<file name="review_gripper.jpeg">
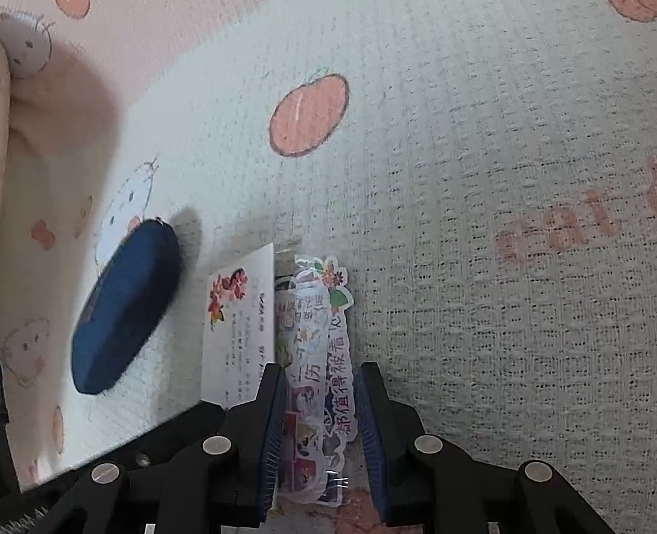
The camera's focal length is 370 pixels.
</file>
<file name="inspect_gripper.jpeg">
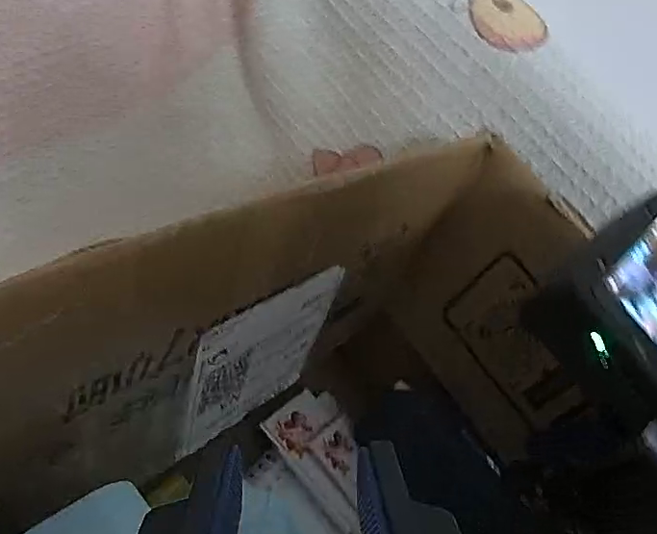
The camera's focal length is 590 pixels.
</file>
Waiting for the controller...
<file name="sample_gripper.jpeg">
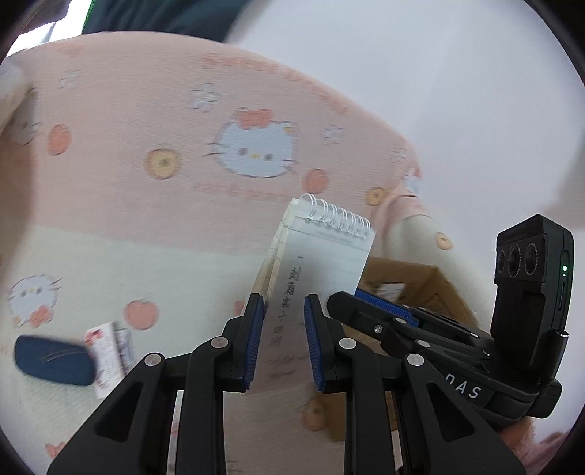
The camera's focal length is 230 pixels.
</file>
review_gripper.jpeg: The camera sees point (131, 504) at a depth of 0.06 m.
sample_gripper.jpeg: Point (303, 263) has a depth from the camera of 0.13 m.
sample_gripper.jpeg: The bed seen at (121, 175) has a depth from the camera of 0.31 m.
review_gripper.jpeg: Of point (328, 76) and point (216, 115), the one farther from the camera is point (216, 115).
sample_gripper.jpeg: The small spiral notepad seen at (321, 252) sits 0.13 m from the camera.
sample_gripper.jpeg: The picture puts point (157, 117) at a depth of 0.31 m.
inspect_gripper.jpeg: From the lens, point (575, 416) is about 0.27 m away.
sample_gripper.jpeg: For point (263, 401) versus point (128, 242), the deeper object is point (128, 242).
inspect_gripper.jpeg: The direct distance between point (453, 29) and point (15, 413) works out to 0.27 m.
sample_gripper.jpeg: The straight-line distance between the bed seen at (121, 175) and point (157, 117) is 0.12 m.
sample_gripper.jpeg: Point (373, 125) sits 0.53 m from the camera.
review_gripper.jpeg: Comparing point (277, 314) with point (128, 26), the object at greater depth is point (128, 26).
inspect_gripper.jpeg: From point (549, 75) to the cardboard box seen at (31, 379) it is 0.28 m.
